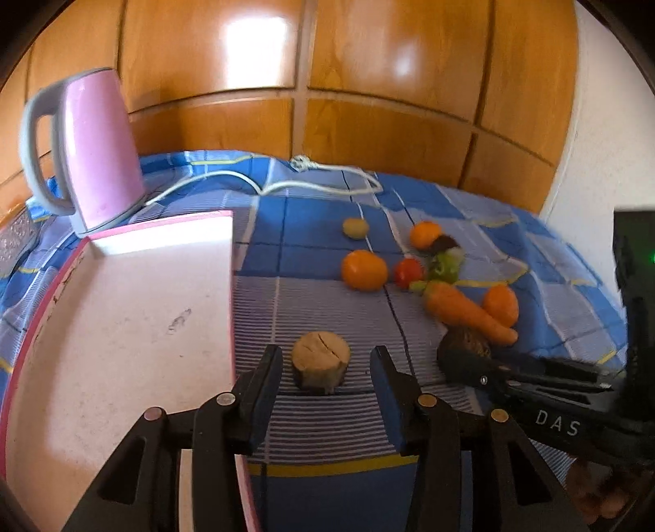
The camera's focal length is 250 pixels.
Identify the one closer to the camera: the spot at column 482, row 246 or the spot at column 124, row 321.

The spot at column 124, row 321.

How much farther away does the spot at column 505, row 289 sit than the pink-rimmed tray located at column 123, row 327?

Around 1.6 in.

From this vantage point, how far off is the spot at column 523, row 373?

Around 3.4 in.

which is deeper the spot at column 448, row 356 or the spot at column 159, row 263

The spot at column 159, row 263.

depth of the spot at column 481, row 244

Around 12.5 in.

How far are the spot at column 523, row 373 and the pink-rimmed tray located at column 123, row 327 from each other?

Around 10.2 in.

